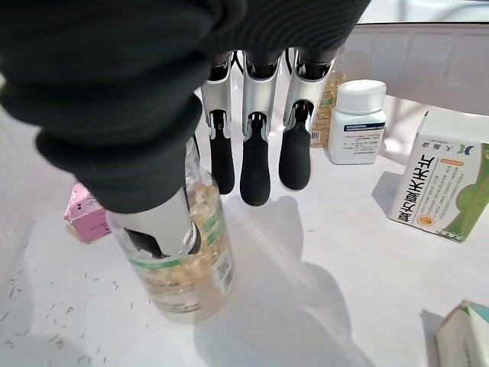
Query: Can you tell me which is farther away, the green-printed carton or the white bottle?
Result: The white bottle.
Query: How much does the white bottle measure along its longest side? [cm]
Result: 7 centimeters.
